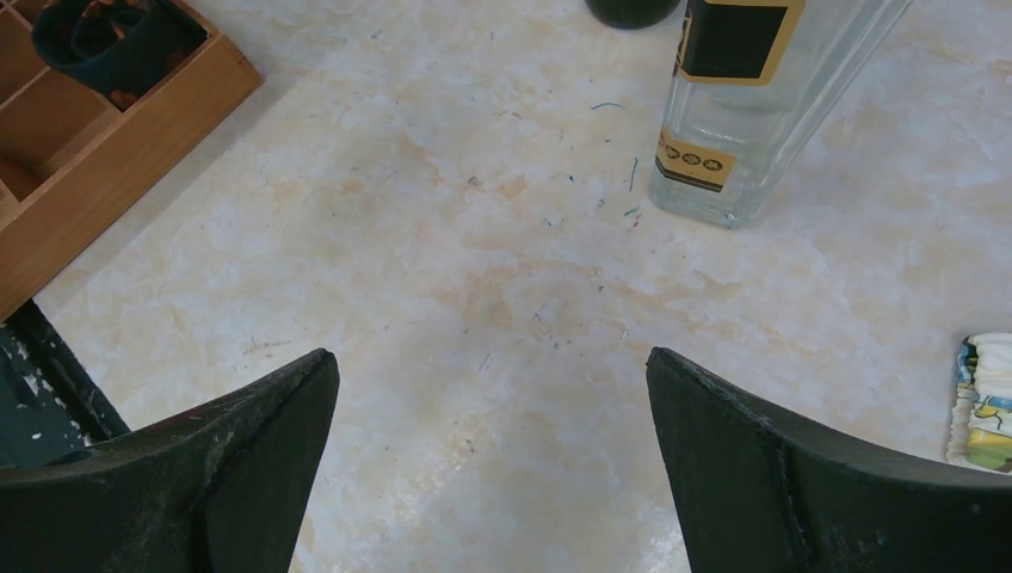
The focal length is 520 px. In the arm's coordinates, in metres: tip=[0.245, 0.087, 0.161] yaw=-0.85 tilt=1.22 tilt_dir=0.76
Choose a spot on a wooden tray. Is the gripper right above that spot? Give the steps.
Wooden tray: at (86, 152)
Where the gripper would land: (531, 418)
Offset right in the image ≈ -0.284 m
Offset up in the image ≈ 0.167 m
Image right, in the arm's axes = (cos(yaw), sin(yaw)) = (cos(-0.85), sin(-0.85)) = (0.660, -0.751)
Image up, in the arm's axes = (-sin(yaw), cos(yaw)) = (0.751, 0.660)
Move = offset right * image right + offset up * image up = -0.284 * (0.660, -0.751) + 0.167 * (0.751, 0.660) = (-0.062, 0.324) m
Goal = tip + move = (0.245, 0.087) + (-0.062, 0.324) = (0.183, 0.411) m
Length of the move = sqrt((-0.062)^2 + 0.324^2) = 0.330 m
Lined up (within 0.02 m)? 0.330 >= 0.02, so no
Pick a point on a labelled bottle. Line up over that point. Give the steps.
Labelled bottle: at (775, 54)
Where the gripper would land: (531, 418)
Offset right in the image ≈ 0.101 m
Offset up in the image ≈ 0.110 m
Image right, in the arm's axes = (cos(yaw), sin(yaw)) = (cos(-0.85), sin(-0.85)) = (0.660, -0.751)
Image up, in the arm's axes = (-sin(yaw), cos(yaw)) = (0.751, 0.660)
Move = offset right * image right + offset up * image up = 0.101 * (0.660, -0.751) + 0.110 * (0.751, 0.660) = (0.149, -0.003) m
Goal = tip + move = (0.245, 0.087) + (0.149, -0.003) = (0.394, 0.084) m
Length of the move = sqrt(0.149^2 + (-0.003)^2) = 0.149 m
Lined up to begin with (within 0.02 m)? 0.149 >= 0.02, so no
